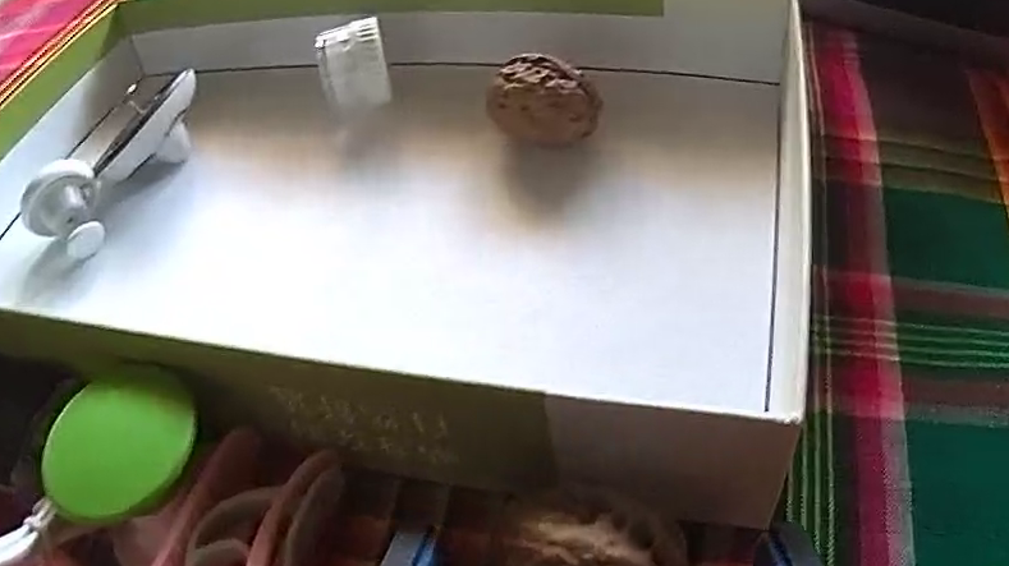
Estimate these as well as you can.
Would getting the box located at [411, 291] to the green disc involve moving it closer to the camera or farther from the camera?
closer
The walnut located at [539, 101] is the goal; which way does the green disc move relative to the camera: farther or closer?
farther
In the image, to move the green disc to the box located at [411, 291], is the direction down or up?
up
Toward the green disc in the image: is the walnut moved up or down?
down
To place the green disc at the box located at [411, 291], which direction across the image would it travel, left or right?
right
Is the walnut narrower than 10 mm or not? Return a boolean.
False
Taking the green disc as the fixed target, in which direction, right or left, must the walnut travel within the frame?
left
